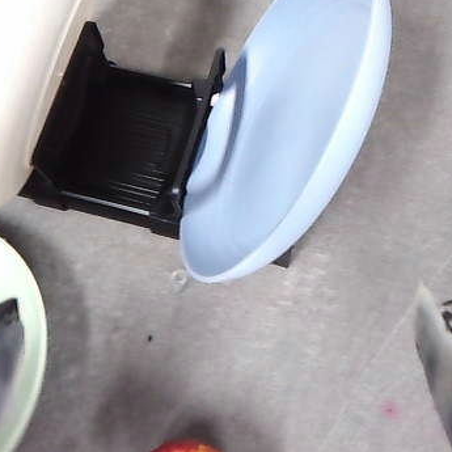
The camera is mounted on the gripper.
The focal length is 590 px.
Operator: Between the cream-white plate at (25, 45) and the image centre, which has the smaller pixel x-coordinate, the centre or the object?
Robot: the object
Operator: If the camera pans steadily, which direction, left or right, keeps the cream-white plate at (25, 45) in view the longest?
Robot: left
